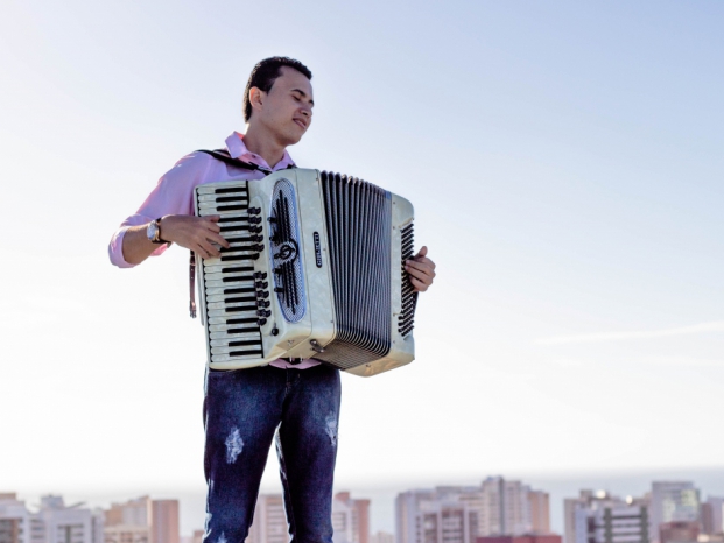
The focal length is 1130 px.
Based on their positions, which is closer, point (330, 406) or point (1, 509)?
point (330, 406)

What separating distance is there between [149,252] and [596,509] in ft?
266

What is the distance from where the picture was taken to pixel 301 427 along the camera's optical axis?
2795 mm

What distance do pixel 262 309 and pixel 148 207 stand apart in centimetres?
45

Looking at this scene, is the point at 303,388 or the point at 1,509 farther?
the point at 1,509

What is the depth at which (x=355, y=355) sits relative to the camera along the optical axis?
287 cm

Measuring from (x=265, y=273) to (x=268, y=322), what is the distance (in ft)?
0.40

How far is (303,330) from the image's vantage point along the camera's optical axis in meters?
2.65

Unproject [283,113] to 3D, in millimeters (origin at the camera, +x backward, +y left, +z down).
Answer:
(-2955, 204, -413)

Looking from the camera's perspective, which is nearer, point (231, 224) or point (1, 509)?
point (231, 224)

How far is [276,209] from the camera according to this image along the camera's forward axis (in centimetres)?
274

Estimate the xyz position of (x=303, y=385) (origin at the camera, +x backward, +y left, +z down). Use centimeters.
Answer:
(-279, 14, 28)

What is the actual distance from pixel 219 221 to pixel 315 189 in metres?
0.27

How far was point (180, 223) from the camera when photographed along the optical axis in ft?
8.58

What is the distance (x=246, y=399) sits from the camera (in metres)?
2.71

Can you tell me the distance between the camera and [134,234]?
108 inches

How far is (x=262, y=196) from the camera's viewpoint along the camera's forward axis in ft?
8.99

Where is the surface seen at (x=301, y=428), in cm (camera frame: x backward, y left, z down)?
(-280, 15, 39)

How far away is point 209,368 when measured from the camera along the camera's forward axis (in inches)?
108

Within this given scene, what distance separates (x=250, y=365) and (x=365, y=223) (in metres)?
0.55

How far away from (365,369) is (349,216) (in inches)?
15.9
